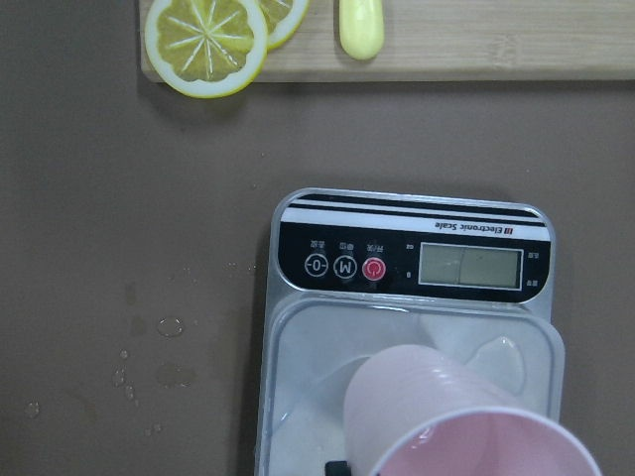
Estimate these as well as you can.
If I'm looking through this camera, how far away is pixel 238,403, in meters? 0.250 meters.
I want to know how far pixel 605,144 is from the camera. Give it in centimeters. 26.3 centimeters.
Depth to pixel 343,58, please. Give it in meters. 0.234 meters.
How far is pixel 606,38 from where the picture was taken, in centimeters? 24.5 centimeters.
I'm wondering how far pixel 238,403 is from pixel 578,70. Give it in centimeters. 25.6 centimeters.
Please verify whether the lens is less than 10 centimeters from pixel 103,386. No.
